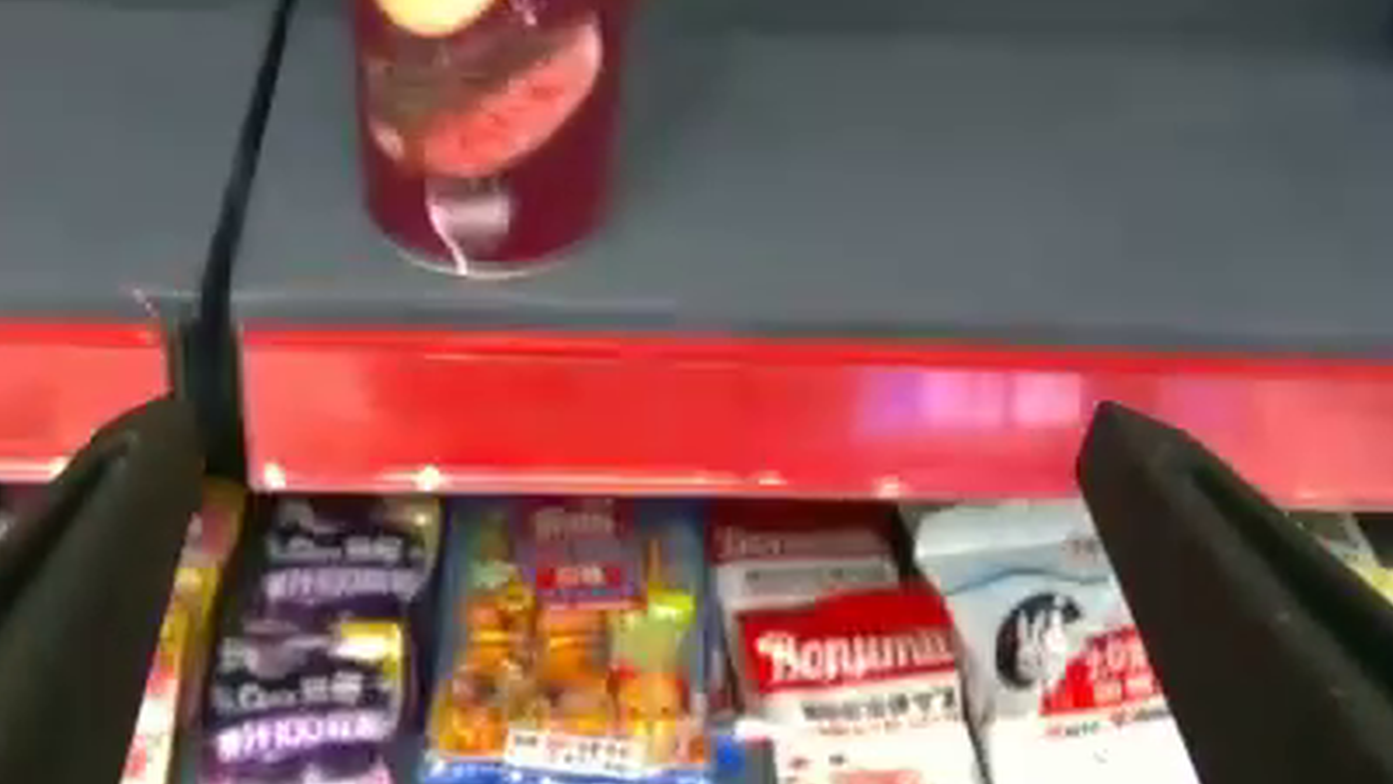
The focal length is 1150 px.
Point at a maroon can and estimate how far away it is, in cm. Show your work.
Position in the image: (478, 54)
Edge pixels: (356, 59), (621, 59)
Apparent span = 621 - 356 = 265 px
Physical span ≈ 5.8 cm
Depth = focal length × physical span / apparent span = 1150 × 5.8 / 265 = 25.2 cm
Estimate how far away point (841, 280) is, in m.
0.288
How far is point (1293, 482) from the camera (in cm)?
29.7
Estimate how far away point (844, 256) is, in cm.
29.4
